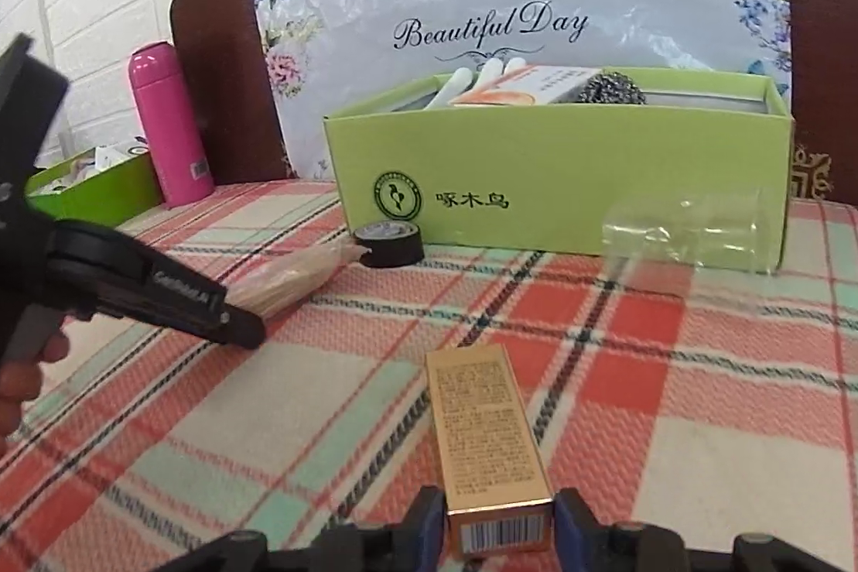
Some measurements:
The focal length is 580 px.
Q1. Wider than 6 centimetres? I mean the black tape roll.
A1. No.

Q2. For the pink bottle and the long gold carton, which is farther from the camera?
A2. The pink bottle.

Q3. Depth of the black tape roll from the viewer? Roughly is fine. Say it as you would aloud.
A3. Thirty-three centimetres.

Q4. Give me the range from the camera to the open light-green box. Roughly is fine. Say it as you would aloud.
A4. Thirty centimetres.

